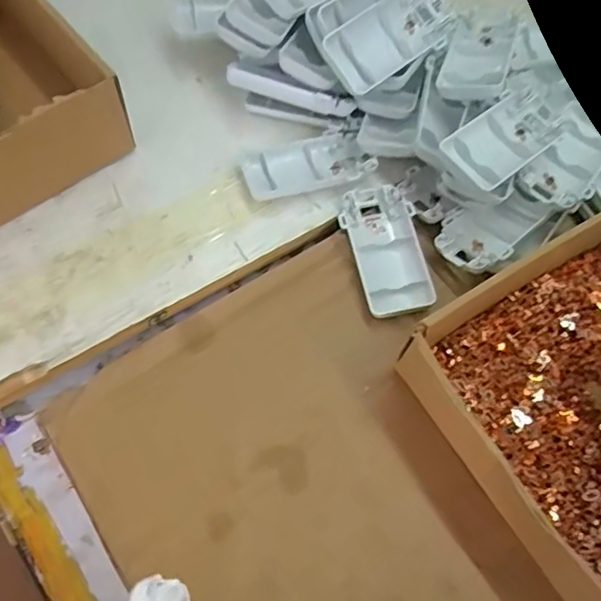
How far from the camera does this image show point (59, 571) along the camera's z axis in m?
0.33

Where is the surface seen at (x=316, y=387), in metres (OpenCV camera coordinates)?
(0.010, 0.056, 0.377)

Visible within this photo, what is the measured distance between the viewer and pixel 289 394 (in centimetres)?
37.6

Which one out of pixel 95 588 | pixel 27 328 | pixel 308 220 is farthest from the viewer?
pixel 308 220

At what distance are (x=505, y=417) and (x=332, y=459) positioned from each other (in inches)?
4.15

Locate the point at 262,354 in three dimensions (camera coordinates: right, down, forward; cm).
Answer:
(-2.5, 3.5, 38.7)

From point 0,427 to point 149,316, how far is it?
0.11 meters

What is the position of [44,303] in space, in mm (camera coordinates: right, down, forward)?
(-163, 2, 373)

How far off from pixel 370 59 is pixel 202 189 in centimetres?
14.7

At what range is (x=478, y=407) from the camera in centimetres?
34.6

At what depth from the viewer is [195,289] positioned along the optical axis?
38.8cm

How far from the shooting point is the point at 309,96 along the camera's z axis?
0.41 metres

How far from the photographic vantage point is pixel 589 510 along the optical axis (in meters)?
0.32

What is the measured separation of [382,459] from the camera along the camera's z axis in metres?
0.36

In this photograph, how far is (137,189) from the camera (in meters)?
0.42

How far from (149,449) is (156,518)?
0.135ft

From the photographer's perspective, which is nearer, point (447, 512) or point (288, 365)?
point (447, 512)

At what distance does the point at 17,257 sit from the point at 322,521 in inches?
10.08

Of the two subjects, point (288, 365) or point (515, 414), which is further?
point (288, 365)

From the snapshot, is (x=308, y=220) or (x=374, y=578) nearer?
(x=374, y=578)

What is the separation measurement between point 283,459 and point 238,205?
0.18 metres

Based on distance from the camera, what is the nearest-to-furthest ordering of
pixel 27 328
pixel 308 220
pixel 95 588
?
pixel 95 588 < pixel 27 328 < pixel 308 220

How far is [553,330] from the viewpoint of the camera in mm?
379
